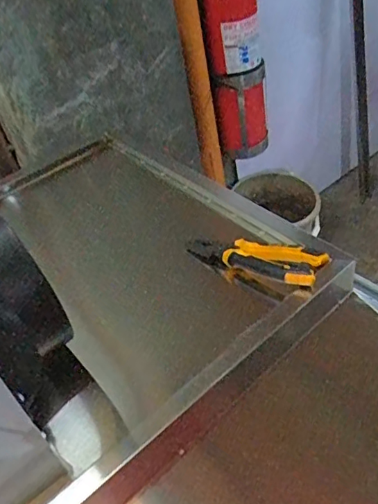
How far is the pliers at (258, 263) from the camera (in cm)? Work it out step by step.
Edges: (189, 245), (316, 272)
Physical size across the view: about 14.3 cm
Apparent size = sqrt((316 - 189)^2 + (272 - 245)^2) = 130 px
Focal length: about 510 px
Depth = focal length * physical size / apparent size = 510 * 14.3 / 130 = 56.1 cm
